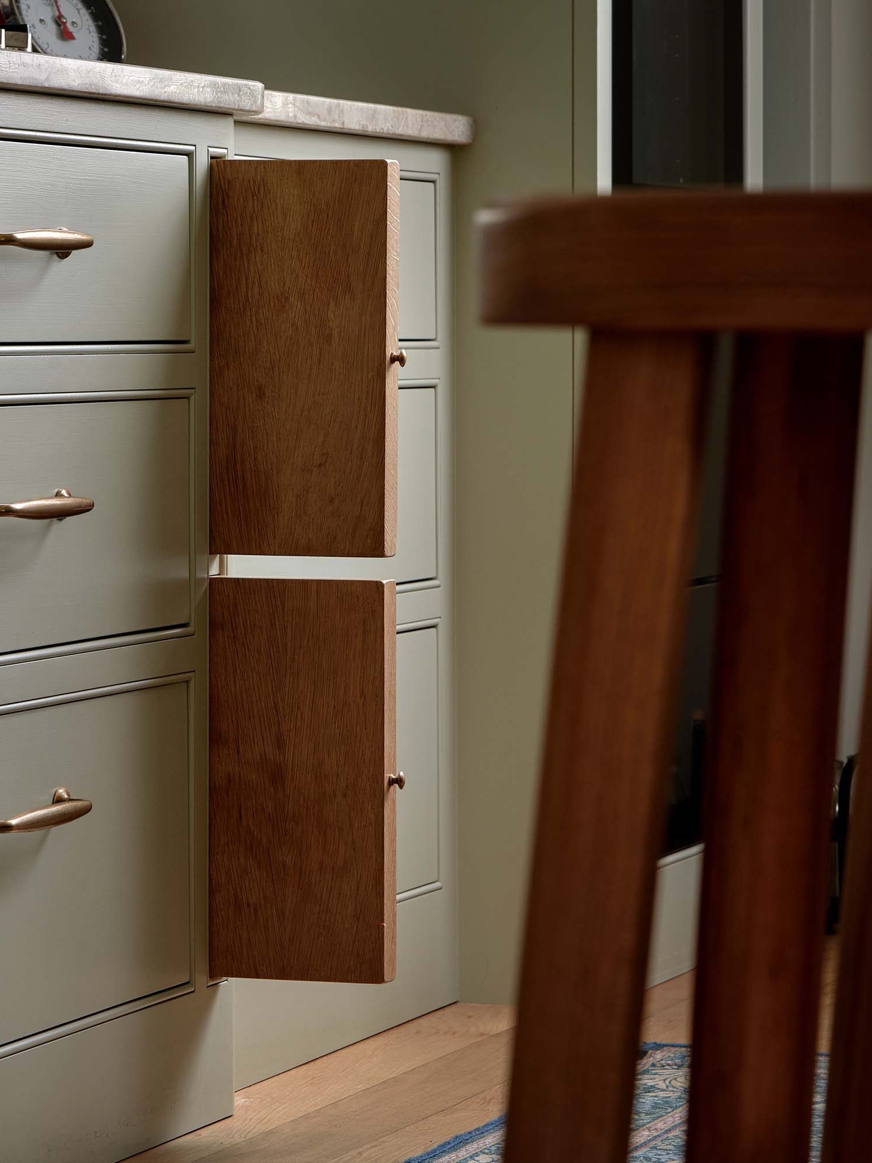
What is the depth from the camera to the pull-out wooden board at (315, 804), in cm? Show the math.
Edge pixels: (302, 579), (302, 980)
Physical size across the line of sight ≈ 34.0 cm
Size in pixels = 980 - 579 = 401 px
Focal length ≈ 4140 px
Depth = focal length × physical size / size in pixels = 4140 × 34.0 / 401 = 351.0 cm
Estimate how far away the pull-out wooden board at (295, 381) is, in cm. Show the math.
Edge pixels: (305, 159), (305, 556)
Physical size across the line of sight ≈ 33.4 cm
Size in pixels = 556 - 159 = 397 px
Depth = focal length × physical size / size in pixels = 4140 × 33.4 / 397 = 348.3 cm
